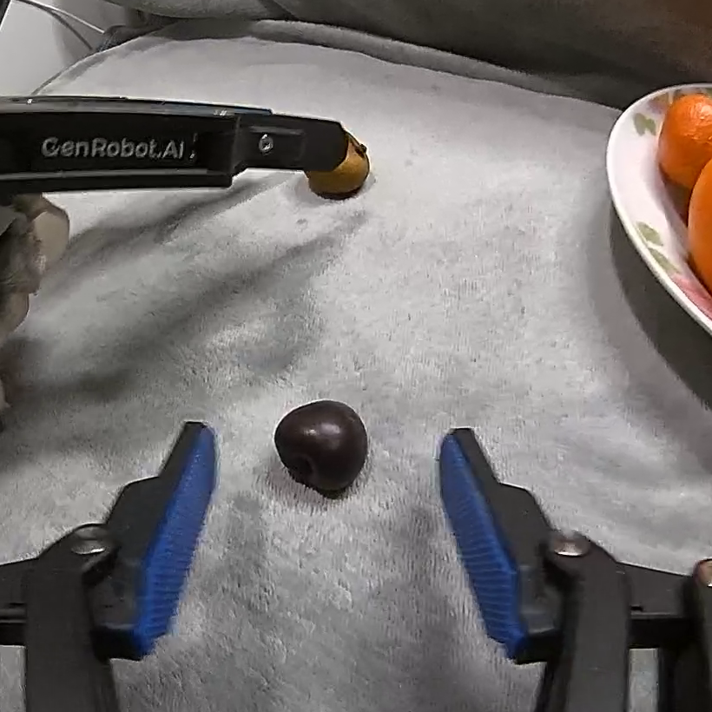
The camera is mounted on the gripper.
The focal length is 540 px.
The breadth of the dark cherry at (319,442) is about 25 mm.
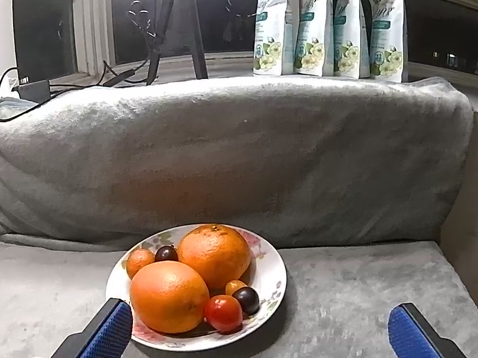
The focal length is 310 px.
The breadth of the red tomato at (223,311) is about 32 mm.
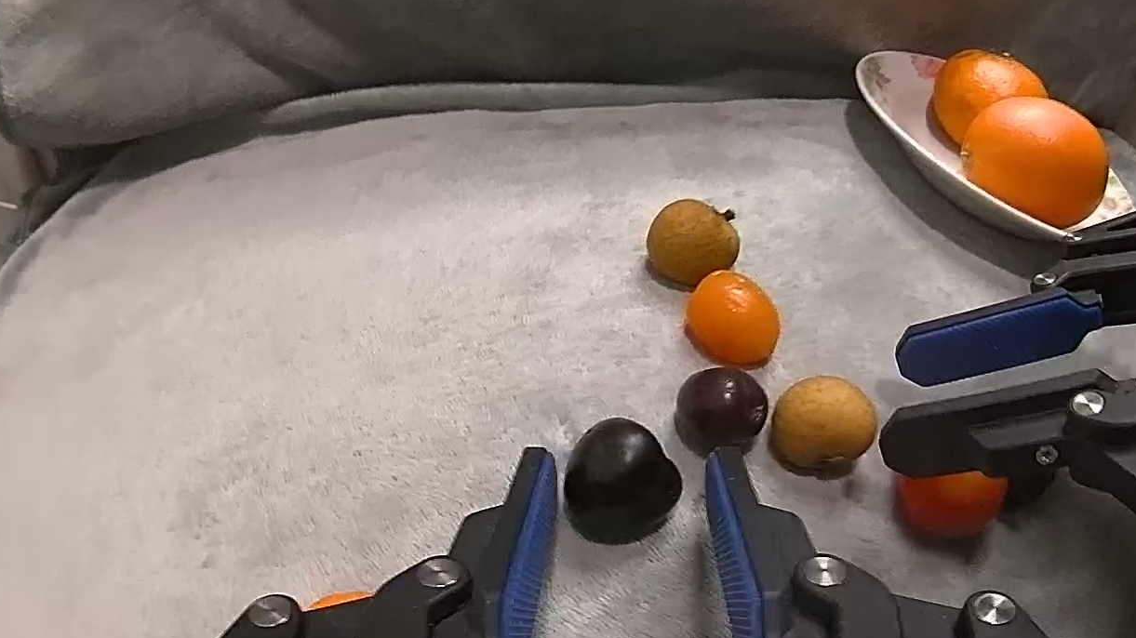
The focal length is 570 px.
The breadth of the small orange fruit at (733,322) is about 29 mm.
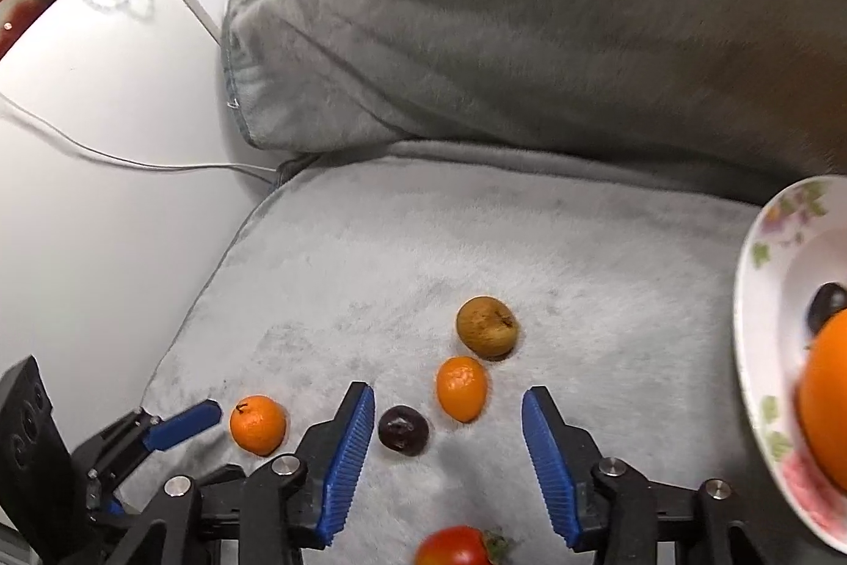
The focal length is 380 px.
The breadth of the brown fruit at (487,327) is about 30 mm.
